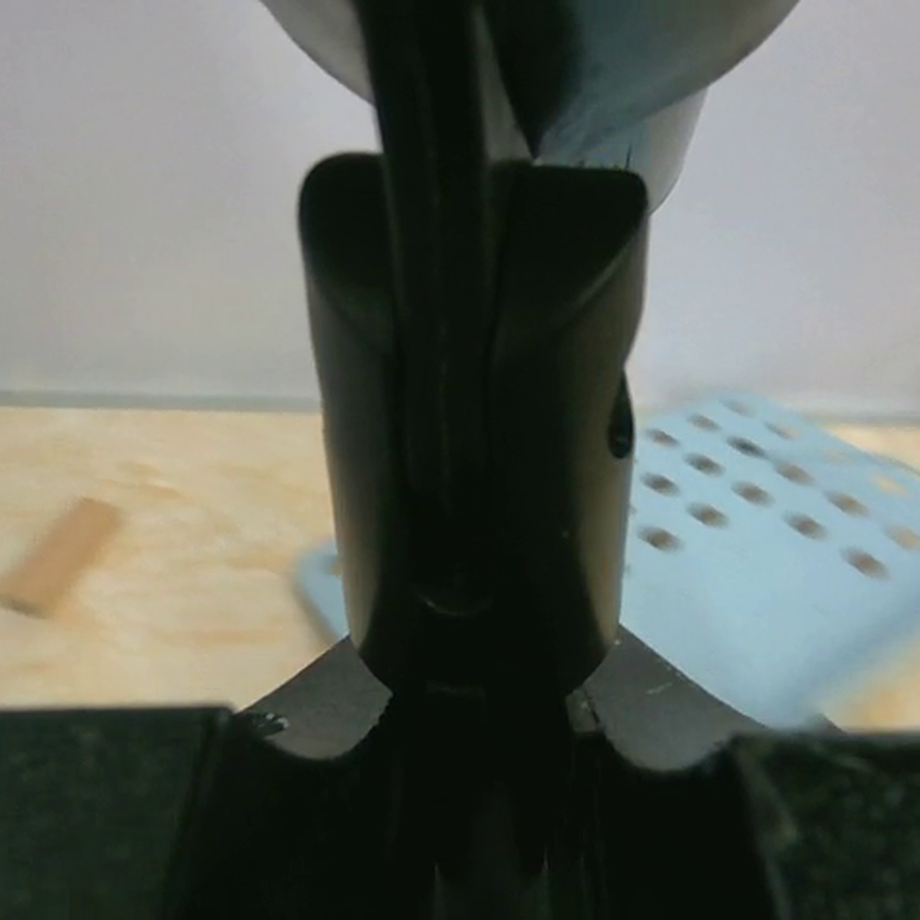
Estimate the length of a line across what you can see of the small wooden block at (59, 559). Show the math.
Actual size ≈ 7.9 cm
Edges: (13, 608), (111, 506)
Apparent size = sqrt((111 - 13)^2 + (608 - 506)^2) = 141 px
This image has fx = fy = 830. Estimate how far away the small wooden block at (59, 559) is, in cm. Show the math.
Depth = focal length * actual size / apparent size = 830 * 7.9 / 141 = 46.5 cm
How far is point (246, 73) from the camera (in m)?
0.458
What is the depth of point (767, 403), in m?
0.660
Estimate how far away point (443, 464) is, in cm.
6.8
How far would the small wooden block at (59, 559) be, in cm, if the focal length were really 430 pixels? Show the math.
Depth = focal length * actual size / apparent size = 430 * 7.9 / 141 = 24.1 cm
